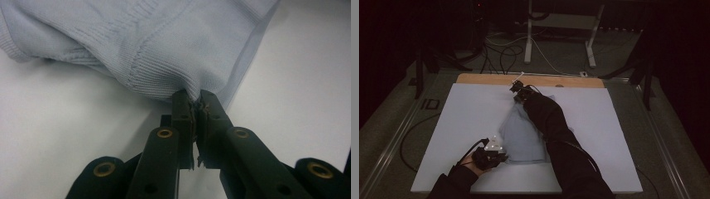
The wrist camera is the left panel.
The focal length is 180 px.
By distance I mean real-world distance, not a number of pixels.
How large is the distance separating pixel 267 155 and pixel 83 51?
11.9 cm

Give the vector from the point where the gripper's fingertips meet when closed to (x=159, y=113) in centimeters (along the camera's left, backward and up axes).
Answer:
(2.1, -0.8, -0.2)

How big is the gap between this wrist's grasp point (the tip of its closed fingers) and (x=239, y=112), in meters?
0.044

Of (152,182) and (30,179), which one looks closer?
(152,182)

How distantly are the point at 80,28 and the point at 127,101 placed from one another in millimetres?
56

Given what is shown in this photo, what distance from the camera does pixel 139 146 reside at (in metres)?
0.123

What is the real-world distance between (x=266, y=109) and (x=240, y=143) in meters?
0.083

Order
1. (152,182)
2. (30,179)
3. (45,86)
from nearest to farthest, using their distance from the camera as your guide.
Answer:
(152,182)
(30,179)
(45,86)

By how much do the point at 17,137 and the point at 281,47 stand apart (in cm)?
21.8

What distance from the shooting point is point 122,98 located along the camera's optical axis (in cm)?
13.5

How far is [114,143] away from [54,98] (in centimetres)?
5.8

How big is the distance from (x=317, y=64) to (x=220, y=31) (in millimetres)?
88

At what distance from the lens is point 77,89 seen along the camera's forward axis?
0.445ft

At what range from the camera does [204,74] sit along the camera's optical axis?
11.6 centimetres

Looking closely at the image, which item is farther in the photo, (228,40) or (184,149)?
(228,40)

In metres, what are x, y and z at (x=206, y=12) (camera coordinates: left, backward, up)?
(-0.028, -0.161, 0.079)

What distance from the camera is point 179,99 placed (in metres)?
0.099

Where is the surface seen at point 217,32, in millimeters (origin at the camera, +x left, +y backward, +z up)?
(-36, -154, 57)

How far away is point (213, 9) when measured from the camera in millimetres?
164

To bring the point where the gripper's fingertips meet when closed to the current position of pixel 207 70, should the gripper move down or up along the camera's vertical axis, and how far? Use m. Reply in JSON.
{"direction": "up", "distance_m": 0.026}

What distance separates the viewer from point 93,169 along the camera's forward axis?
60 mm

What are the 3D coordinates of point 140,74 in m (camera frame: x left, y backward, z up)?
(0.020, -0.101, 0.014)

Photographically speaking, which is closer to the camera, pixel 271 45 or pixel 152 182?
pixel 152 182

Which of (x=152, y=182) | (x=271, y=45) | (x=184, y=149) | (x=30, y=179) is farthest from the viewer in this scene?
(x=271, y=45)

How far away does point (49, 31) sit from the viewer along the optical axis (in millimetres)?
108

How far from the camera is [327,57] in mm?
157

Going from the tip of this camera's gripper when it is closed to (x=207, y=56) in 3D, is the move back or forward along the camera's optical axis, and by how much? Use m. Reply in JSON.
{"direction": "forward", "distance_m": 0.019}
